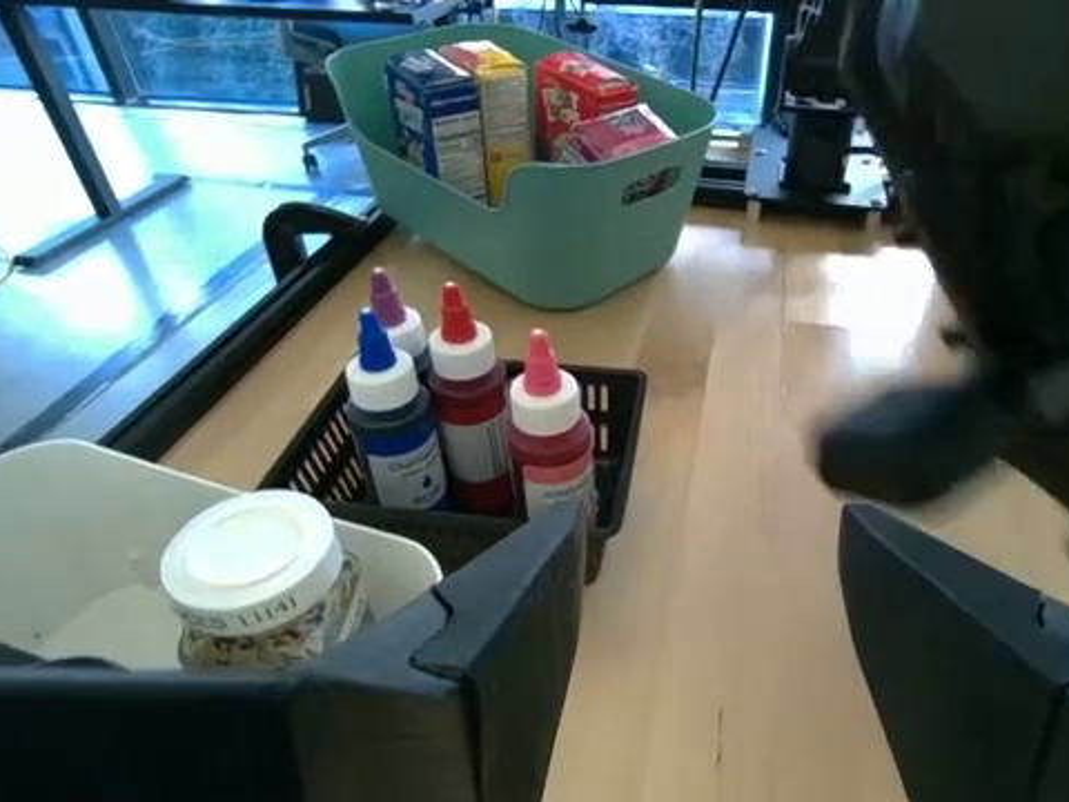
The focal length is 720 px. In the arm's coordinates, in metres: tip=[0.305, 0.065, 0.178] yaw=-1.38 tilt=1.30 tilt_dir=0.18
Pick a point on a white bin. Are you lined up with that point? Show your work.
White bin: pixel (59, 524)
Where the gripper would land if lowered vertically: below the picture
Gap right in the picture ≈ -0.243 m
Gap up in the picture ≈ 0.129 m
Picture right, in the arm's axes = (cos(yaw), sin(yaw)) = (cos(-1.38), sin(-1.38)) = (0.190, -0.982)
Picture up, in the arm's axes = (-sin(yaw), cos(yaw)) = (0.982, 0.190)
Move = gap right * picture right + gap up * picture up = -0.243 * (0.190, -0.982) + 0.129 * (0.982, 0.190) = (0.081, 0.263) m
New position = tip + move = (0.305, 0.065) + (0.081, 0.263) = (0.386, 0.328) m
Distance to move = sqrt(0.081^2 + 0.263^2) = 0.275 m
Lined up (within 0.02 m)? 0.275 >= 0.02, so no
